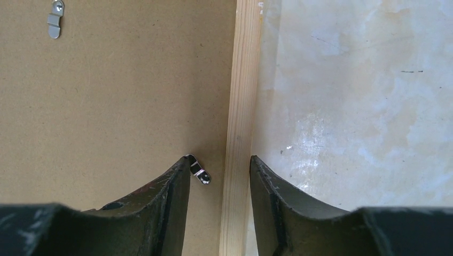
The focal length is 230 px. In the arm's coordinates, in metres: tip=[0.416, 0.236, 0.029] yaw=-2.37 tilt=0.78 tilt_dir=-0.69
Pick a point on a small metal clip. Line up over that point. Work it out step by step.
Small metal clip: at (54, 16)
Going straight down, the gripper lands at: (221, 158)
Error right in the picture ≈ -0.112 m
Error up in the picture ≈ 0.095 m
Picture right, in the arm's axes = (cos(yaw), sin(yaw)) = (cos(-2.37), sin(-2.37)) = (-0.717, -0.697)
Picture up, in the arm's axes = (-sin(yaw), cos(yaw)) = (0.697, -0.717)
Move = error right × picture right + error up × picture up = -0.112 × (-0.717, -0.697) + 0.095 × (0.697, -0.717) = (0.147, 0.010) m
New position = tip + move = (0.416, 0.236) + (0.147, 0.010) = (0.563, 0.246) m
Distance to move = √(0.147² + 0.010²) = 0.147 m
Lined up before the move (within 0.02 m)? 0.147 ≥ 0.02, so no
